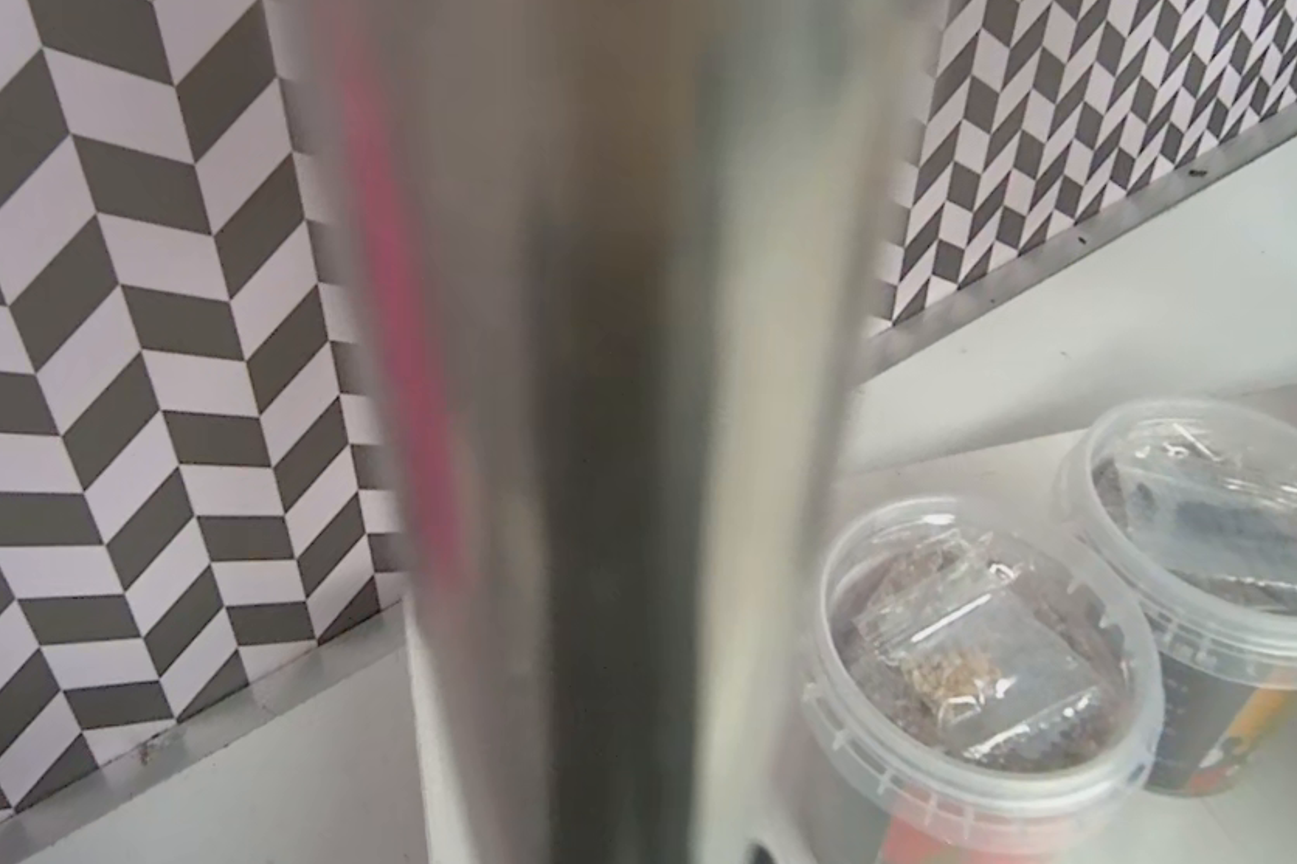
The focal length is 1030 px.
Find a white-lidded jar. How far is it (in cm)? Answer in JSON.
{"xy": [1257, 548], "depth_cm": 22.6}
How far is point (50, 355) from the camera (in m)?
0.271
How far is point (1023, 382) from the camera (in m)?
0.461
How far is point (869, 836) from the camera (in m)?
0.214
